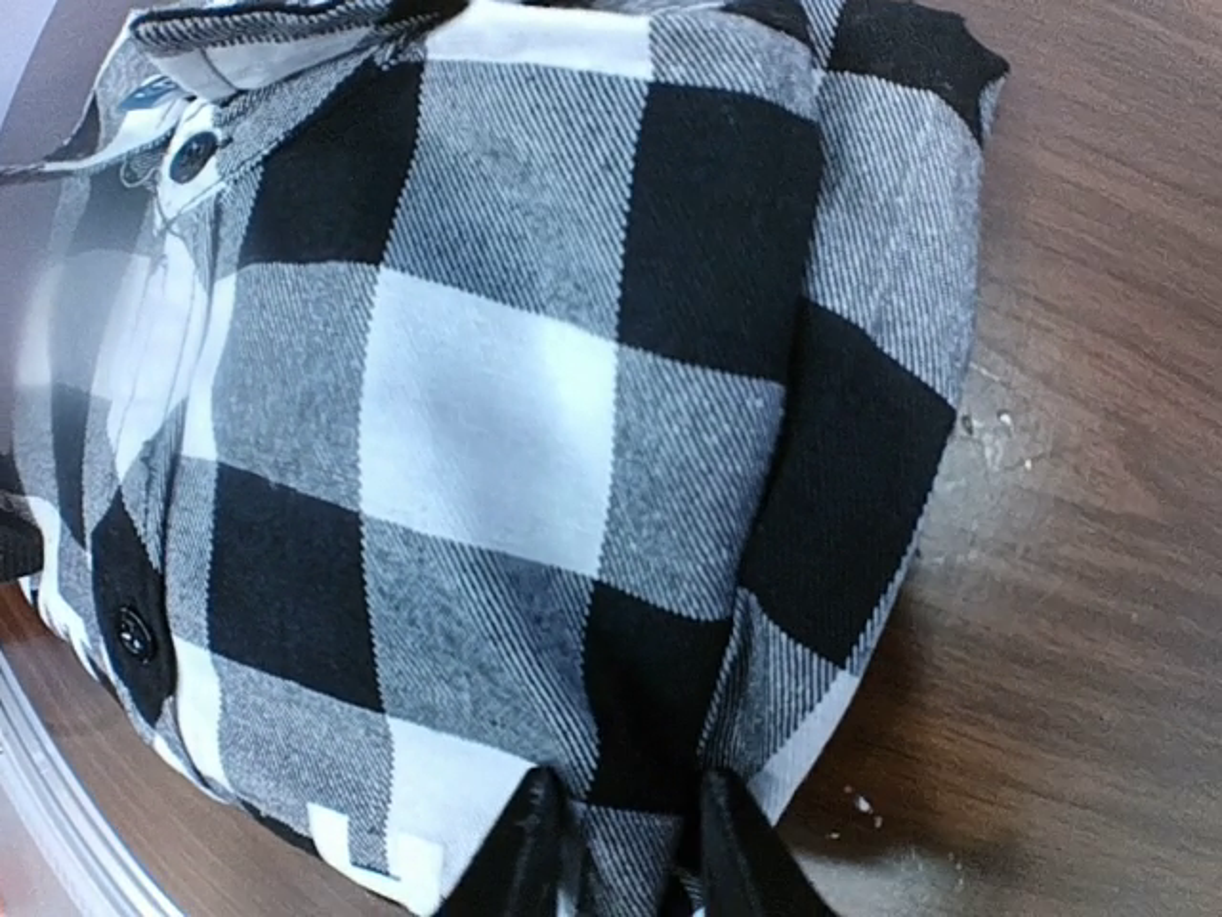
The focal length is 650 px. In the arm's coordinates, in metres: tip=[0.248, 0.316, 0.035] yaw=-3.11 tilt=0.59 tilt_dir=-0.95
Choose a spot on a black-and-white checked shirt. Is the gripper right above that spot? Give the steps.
Black-and-white checked shirt: pixel (493, 358)
Going straight down, the gripper lands at: (631, 801)
Gap right in the image ≈ -0.012 m
Gap up in the image ≈ 0.067 m
Image right, in the arm's axes = (cos(yaw), sin(yaw)) = (cos(-3.11), sin(-3.11)) = (-1.000, -0.032)
Image up, in the arm's axes = (-sin(yaw), cos(yaw)) = (0.032, -1.000)
Move = gap right × image right + gap up × image up = -0.012 × (-1.000, -0.032) + 0.067 × (0.032, -1.000) = (0.014, -0.067) m
Goal = tip + move = (0.248, 0.316) + (0.014, -0.067) = (0.262, 0.249) m
Length of the move = √(0.014² + (-0.067)²) = 0.068 m
Lined up (within 0.02 m)? 0.068 ≥ 0.02, so no
